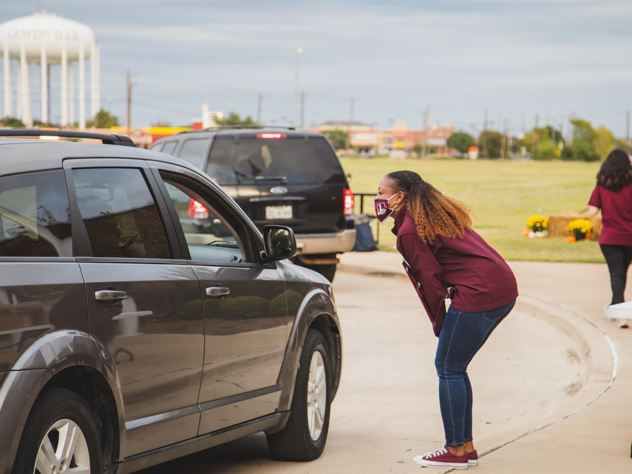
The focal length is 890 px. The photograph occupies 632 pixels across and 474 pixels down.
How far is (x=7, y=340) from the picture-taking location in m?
3.20

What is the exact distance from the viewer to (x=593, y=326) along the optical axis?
34.0 feet

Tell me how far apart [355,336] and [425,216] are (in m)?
5.67

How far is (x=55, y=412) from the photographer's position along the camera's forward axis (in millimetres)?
3387

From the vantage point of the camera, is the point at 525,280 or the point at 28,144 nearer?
the point at 28,144

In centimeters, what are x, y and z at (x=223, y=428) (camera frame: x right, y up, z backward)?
(-49, -103, -476)

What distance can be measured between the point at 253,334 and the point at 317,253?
7.75 meters

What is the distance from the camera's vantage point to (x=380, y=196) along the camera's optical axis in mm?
5220

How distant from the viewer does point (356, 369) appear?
8.80m

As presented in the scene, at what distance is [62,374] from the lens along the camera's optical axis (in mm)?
3613

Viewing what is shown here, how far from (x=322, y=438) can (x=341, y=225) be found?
714 centimetres

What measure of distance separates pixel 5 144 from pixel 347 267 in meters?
13.8

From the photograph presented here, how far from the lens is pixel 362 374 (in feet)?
28.1

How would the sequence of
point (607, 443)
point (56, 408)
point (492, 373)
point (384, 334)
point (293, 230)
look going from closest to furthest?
point (56, 408)
point (607, 443)
point (492, 373)
point (384, 334)
point (293, 230)

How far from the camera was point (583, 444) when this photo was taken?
573 centimetres

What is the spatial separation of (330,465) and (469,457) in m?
0.87

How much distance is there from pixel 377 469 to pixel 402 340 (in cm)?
494

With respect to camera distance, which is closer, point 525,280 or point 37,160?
point 37,160

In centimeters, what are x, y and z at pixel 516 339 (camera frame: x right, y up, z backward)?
(240, -123, -1070)

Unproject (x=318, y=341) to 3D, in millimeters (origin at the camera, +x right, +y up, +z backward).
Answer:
(16, -673, -5747)

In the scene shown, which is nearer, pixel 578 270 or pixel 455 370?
pixel 455 370

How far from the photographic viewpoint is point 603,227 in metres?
10.7

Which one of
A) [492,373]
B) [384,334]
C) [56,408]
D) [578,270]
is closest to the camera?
[56,408]
